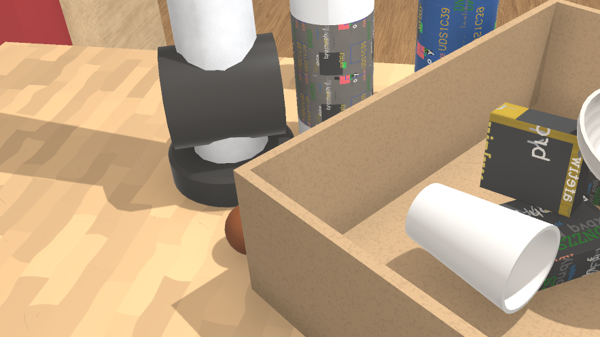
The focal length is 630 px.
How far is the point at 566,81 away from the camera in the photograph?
0.650 meters

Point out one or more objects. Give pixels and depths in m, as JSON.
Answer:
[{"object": "cup", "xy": [484, 243], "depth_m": 0.416}, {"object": "box", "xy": [534, 159], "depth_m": 0.492}]

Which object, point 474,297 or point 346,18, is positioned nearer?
point 474,297

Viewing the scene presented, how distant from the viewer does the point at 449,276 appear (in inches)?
19.51

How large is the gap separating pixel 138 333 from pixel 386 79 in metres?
0.434

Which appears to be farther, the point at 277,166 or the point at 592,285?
the point at 592,285

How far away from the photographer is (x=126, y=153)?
26.22 inches

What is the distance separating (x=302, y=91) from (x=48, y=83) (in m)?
0.388

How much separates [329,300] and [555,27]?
0.401 m

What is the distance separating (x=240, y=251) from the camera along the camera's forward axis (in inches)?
20.22

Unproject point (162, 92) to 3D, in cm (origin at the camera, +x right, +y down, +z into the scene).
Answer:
(-11.5, -6.4, 52.4)

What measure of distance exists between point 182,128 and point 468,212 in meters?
0.250

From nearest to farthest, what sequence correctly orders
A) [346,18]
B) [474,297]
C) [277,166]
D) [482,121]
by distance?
[277,166]
[474,297]
[346,18]
[482,121]

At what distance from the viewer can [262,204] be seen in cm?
41.8

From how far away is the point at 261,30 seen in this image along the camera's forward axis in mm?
2753

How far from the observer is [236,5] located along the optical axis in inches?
20.25

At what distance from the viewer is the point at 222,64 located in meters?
0.527

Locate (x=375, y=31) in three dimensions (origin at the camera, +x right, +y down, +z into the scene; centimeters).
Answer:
(32.3, -58.7, 267.8)
